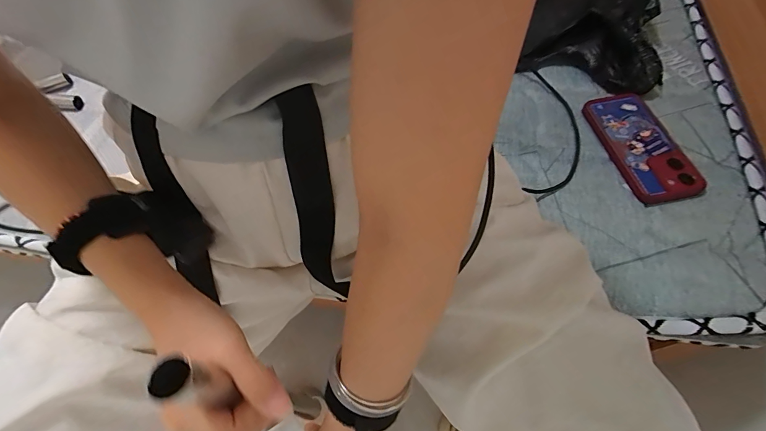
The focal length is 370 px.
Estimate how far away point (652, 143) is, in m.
0.46
